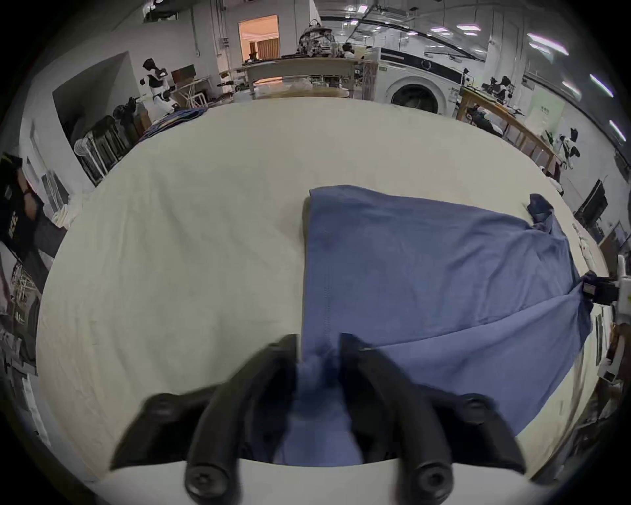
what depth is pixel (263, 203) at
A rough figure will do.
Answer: I'd say 0.21 meters.
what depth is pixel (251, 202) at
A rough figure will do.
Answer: I'd say 0.21 meters.
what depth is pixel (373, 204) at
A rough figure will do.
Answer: I'd say 0.20 meters.
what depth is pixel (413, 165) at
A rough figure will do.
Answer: I'd say 0.27 meters.
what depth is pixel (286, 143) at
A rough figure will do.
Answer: I'd say 0.29 meters.
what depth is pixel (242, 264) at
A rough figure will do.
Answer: I'd say 0.17 meters.
